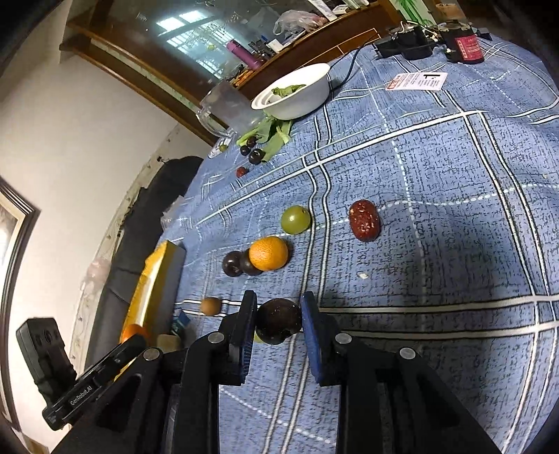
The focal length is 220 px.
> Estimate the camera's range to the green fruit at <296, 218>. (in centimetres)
Its depth is about 18.1 cm.
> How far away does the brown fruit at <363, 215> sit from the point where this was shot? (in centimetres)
Estimated at 13.2 cm.
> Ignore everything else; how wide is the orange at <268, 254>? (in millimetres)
About 33 mm.
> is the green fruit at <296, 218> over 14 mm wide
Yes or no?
yes
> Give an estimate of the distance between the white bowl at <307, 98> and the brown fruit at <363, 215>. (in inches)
Roughly 9.4 in in a straight line.
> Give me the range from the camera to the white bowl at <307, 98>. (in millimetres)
Around 267 mm.
